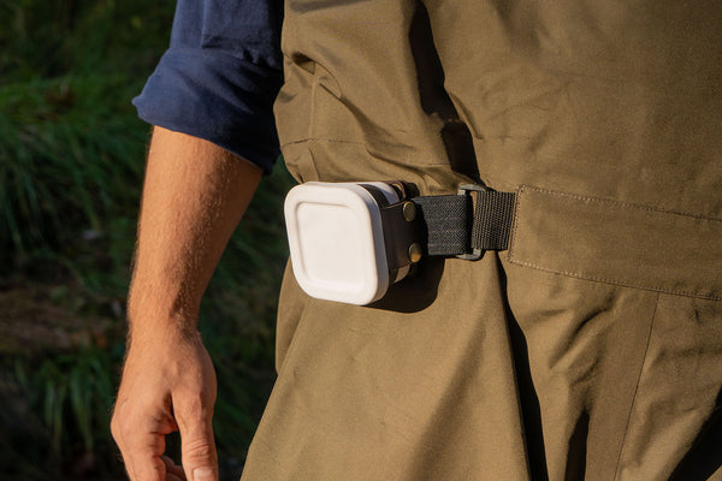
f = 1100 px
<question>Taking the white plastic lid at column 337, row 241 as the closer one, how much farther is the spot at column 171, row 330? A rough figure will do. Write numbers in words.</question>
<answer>One hundred seventy-five millimetres.</answer>
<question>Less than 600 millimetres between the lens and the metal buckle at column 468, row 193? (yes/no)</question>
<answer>No.</answer>
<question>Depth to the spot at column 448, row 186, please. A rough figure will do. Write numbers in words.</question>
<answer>Nine hundred three millimetres.</answer>
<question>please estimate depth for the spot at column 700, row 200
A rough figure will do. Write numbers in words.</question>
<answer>Eight hundred thirty millimetres.</answer>
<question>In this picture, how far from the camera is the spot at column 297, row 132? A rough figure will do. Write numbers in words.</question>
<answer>Nine hundred ninety-five millimetres.</answer>
